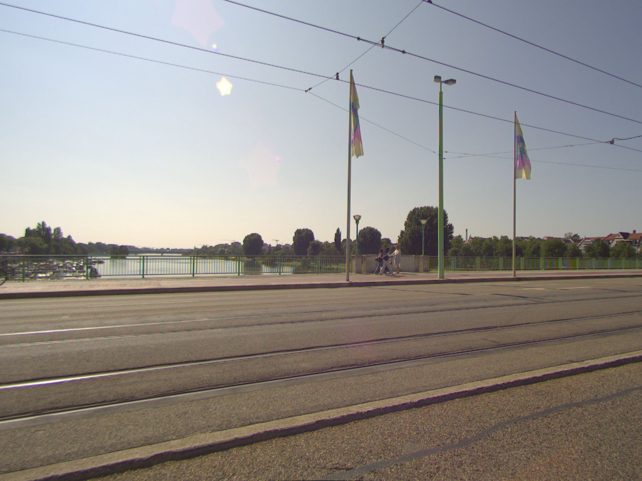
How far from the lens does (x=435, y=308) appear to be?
30.2ft

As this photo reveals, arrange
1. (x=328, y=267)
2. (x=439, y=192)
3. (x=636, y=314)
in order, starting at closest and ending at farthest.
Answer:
(x=636, y=314) → (x=439, y=192) → (x=328, y=267)

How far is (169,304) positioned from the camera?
33.8 ft

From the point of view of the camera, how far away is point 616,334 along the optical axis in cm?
654

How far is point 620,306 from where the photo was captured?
31.6ft

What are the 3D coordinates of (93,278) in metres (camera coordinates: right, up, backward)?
(-9.44, -1.52, -16.48)

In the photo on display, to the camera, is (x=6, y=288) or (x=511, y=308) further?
(x=6, y=288)

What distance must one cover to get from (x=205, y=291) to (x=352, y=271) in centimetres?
1056

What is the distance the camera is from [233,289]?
14.9 metres

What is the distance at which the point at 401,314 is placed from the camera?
26.7ft

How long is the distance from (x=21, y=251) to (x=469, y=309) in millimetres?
18345

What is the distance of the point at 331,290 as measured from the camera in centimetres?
1442

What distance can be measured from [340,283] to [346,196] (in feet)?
13.8

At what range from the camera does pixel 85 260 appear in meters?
18.4

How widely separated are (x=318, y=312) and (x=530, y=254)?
1170 inches

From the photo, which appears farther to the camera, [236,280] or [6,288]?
[236,280]

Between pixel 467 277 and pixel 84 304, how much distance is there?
18.5 metres

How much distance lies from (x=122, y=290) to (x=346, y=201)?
33.8 ft

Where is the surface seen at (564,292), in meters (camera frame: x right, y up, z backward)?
(7.99, -1.63, -12.88)

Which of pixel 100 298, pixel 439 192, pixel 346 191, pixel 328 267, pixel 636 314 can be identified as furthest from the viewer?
pixel 328 267

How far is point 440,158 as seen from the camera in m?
22.0

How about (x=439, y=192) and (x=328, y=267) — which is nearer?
(x=439, y=192)

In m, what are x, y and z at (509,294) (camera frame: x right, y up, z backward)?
(5.88, -1.62, -12.26)
